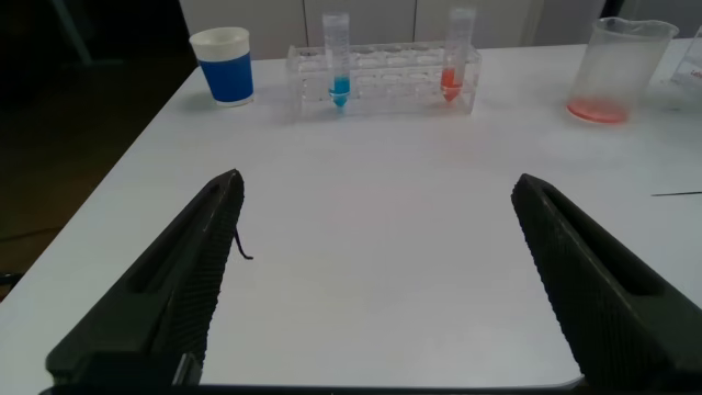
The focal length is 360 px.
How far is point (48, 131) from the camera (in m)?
2.117
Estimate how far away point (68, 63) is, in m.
2.970
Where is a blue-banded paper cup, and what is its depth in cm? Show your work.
Pixel: (221, 44)
Opposite edges: (218, 27), (225, 105)
Apparent span = √((225 − 218)² + (105 − 27)²) = 78 px
True span ≈ 10.4 cm
Distance = focal length × true span ÷ apparent span = 360 × 10.4 ÷ 78 = 48.0 cm
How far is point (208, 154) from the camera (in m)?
0.416
